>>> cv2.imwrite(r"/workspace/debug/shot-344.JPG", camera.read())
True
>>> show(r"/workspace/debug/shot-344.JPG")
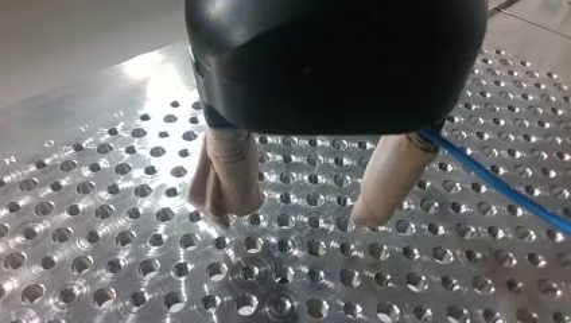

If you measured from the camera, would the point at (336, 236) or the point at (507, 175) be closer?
The point at (336, 236)
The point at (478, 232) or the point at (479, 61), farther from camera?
The point at (479, 61)
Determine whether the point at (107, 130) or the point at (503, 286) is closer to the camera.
The point at (503, 286)
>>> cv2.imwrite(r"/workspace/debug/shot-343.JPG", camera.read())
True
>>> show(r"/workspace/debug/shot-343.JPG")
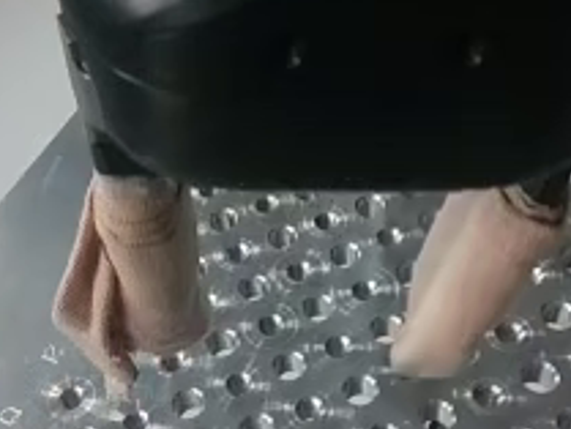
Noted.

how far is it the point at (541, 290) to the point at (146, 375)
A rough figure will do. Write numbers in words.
Four inches
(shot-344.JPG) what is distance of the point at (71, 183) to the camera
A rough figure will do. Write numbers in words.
Eight inches
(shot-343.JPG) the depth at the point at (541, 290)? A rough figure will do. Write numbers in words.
Nine inches
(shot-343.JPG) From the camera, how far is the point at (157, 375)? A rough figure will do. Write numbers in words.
Nine inches
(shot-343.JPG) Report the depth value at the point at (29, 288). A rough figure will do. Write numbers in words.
Ten inches
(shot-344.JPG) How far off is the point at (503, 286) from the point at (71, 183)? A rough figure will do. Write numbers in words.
Eight inches
